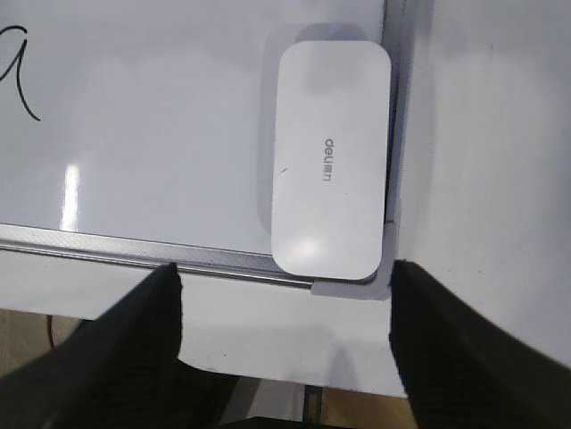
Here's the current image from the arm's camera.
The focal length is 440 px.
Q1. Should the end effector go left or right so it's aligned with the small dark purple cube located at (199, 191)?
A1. No small dark purple cube in this image.

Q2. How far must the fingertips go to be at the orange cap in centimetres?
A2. Not in frame.

